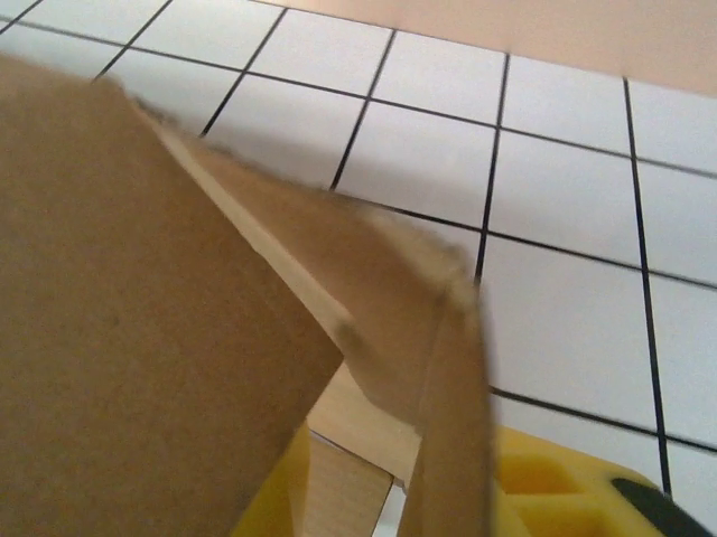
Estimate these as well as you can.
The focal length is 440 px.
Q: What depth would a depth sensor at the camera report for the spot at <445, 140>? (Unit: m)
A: 0.316m.
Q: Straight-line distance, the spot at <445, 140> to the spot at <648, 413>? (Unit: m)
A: 0.209m.
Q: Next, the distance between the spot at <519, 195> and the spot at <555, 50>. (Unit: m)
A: 0.162m.
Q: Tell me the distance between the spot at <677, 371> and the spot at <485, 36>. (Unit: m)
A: 0.294m.
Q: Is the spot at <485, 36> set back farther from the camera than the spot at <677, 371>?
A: Yes.
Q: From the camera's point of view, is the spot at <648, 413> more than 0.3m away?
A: No.
